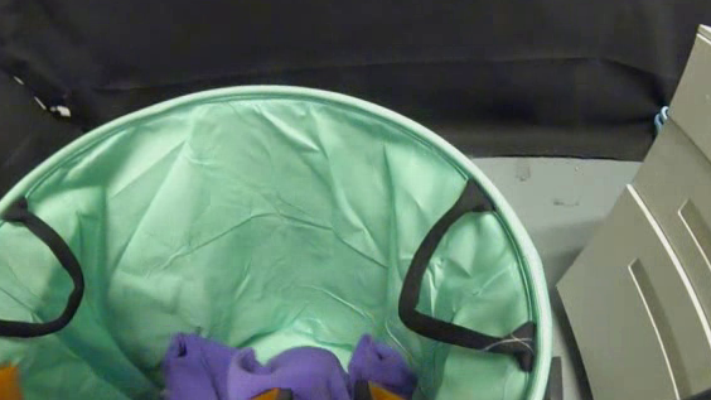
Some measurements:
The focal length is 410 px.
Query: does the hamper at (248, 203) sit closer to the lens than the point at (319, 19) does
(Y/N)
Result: Y
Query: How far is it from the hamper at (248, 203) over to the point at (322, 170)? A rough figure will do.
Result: 0.10 m
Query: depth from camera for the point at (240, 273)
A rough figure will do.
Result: 0.49 m
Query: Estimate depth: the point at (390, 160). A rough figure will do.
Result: 0.33 m
